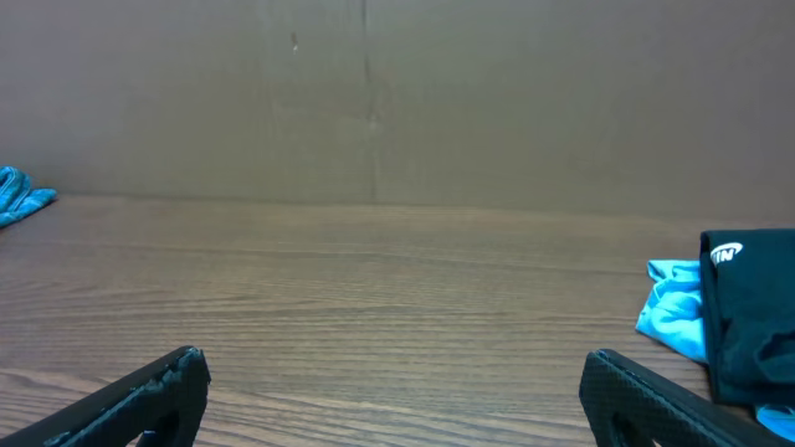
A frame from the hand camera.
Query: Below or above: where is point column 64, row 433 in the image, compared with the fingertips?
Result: below
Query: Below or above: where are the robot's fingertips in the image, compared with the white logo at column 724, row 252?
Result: below
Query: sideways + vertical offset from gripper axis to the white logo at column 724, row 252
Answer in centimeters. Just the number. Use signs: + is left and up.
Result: [-29.0, -9.9]
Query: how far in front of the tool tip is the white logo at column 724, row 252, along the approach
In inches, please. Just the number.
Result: 9.4
